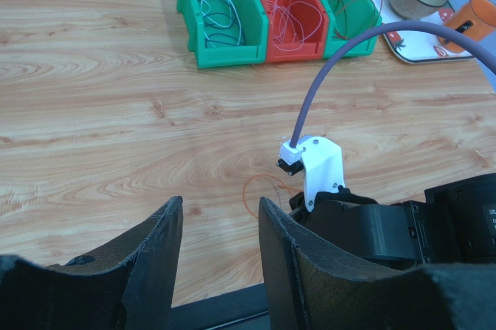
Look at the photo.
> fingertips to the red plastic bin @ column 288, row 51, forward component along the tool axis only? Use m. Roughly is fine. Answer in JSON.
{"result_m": 0.41}
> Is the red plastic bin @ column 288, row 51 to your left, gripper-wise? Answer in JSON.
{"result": false}
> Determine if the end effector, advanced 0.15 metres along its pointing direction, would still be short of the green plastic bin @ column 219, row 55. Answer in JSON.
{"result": true}
